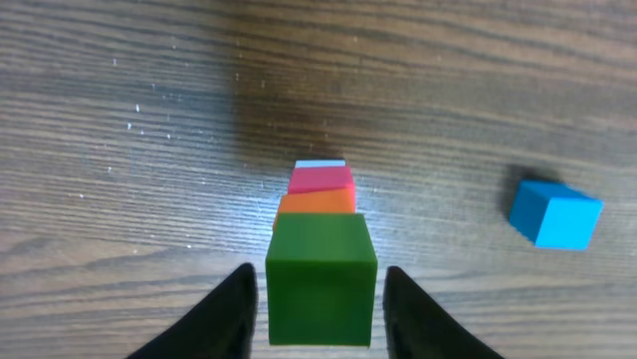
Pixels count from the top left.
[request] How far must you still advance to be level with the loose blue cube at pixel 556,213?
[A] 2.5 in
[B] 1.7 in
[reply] [A] 2.5 in
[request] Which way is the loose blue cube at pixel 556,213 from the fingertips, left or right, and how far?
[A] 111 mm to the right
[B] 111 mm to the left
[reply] [A] 111 mm to the right
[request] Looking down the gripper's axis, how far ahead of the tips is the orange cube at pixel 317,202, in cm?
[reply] 2.3 cm
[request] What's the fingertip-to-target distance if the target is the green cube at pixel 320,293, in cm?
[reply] 1.6 cm
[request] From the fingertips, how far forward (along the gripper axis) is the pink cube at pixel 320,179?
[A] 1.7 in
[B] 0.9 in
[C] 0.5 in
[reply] [A] 1.7 in
